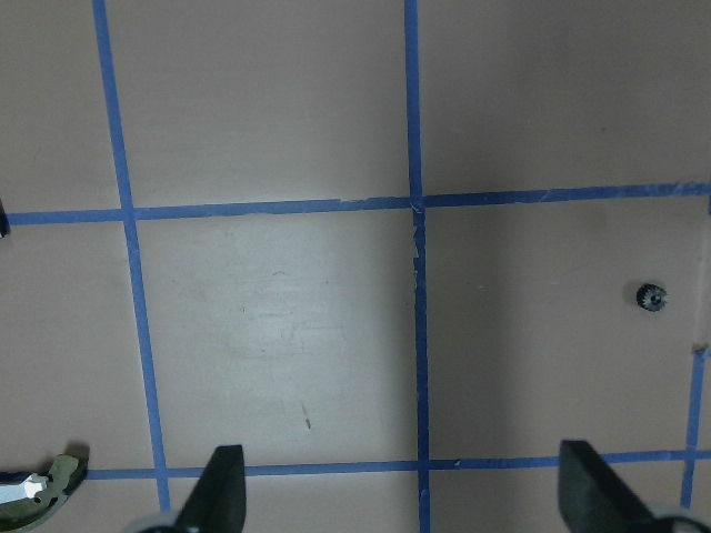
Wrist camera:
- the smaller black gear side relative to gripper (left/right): right
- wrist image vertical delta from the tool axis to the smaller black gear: up by 0.3 cm
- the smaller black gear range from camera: 42.9 cm
